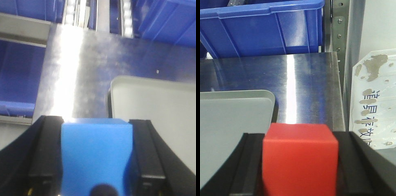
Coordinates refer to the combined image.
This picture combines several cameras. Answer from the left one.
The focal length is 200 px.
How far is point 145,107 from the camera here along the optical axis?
39.8 centimetres

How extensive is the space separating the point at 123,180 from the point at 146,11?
490 mm

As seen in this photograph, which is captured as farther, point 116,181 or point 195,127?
point 195,127

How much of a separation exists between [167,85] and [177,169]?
37.6 cm

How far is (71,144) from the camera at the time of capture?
9.6 centimetres

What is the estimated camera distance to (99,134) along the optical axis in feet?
0.322

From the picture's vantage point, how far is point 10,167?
0.232 ft

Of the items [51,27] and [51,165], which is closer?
[51,165]

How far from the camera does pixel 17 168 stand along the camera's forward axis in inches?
2.75

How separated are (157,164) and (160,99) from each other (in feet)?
1.151

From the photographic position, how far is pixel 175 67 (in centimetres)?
49.5

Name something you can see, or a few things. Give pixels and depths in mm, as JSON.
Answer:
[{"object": "blue block", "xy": [97, 159], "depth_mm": 96}]

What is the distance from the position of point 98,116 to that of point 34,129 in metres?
0.266

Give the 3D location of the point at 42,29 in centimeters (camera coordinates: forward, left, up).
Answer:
(50.0, 13.9, 17.3)

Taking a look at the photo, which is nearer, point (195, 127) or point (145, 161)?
point (145, 161)

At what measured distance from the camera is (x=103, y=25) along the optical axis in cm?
51.0

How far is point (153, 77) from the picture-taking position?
0.457m

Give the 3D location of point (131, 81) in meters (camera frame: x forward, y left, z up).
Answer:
(0.414, -0.067, 0.033)
